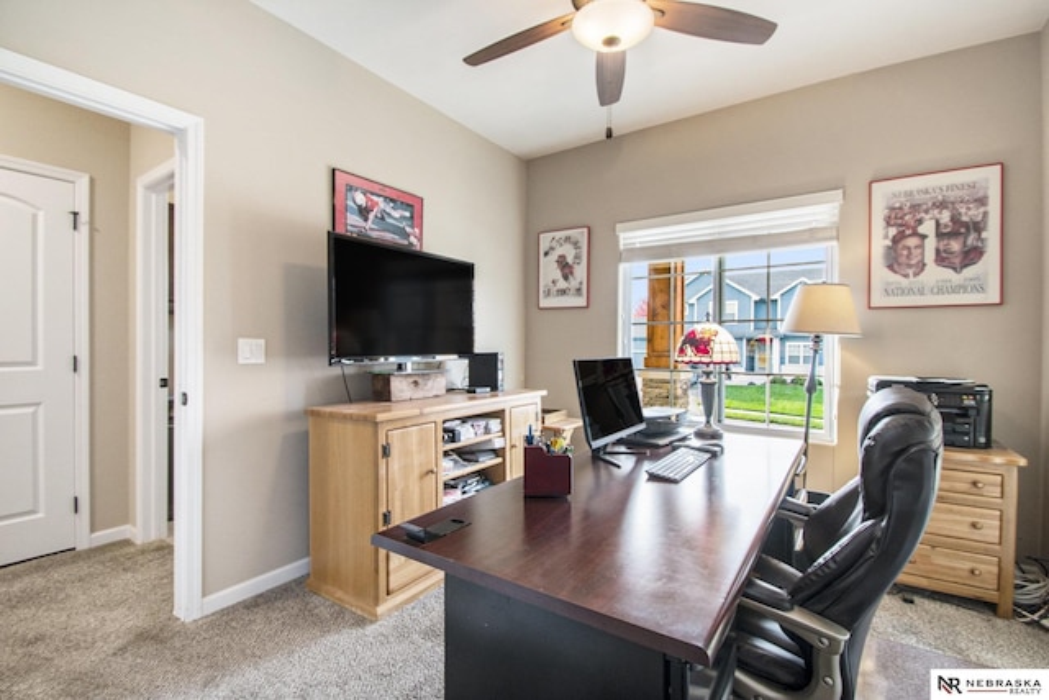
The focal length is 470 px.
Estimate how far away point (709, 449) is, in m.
2.037
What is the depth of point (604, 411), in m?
1.928
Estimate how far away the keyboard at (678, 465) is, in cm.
176.0
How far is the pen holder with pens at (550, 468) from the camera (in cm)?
142.5
